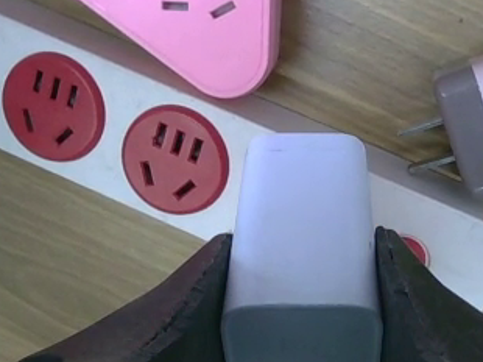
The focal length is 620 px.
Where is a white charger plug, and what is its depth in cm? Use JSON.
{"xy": [303, 208], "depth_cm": 13.7}
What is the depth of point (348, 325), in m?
0.116
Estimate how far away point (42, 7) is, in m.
0.221
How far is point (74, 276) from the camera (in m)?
0.257
